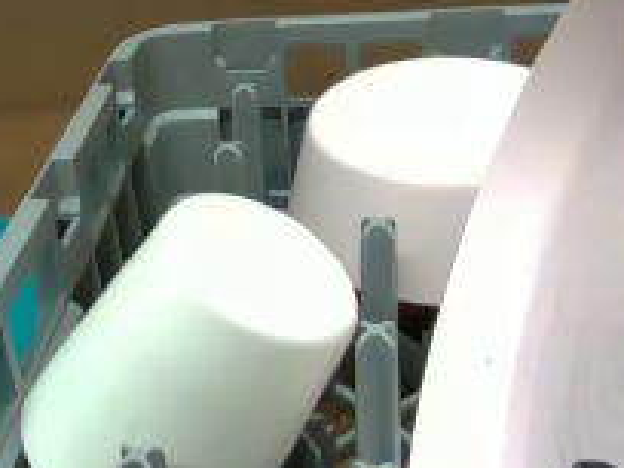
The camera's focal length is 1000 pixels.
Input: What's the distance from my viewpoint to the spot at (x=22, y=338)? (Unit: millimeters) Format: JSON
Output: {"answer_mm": 337}
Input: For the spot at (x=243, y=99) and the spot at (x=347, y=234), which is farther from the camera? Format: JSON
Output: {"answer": "spot at (x=243, y=99)"}
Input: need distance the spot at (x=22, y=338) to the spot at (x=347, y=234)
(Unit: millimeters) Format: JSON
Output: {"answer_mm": 119}
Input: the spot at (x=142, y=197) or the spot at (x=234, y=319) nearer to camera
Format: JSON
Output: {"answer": "spot at (x=234, y=319)"}
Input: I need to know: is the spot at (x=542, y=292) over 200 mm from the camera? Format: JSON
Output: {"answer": true}
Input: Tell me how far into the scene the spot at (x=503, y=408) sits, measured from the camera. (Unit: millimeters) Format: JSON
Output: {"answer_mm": 287}
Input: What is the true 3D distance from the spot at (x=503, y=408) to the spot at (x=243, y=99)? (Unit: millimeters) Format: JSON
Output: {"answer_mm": 224}
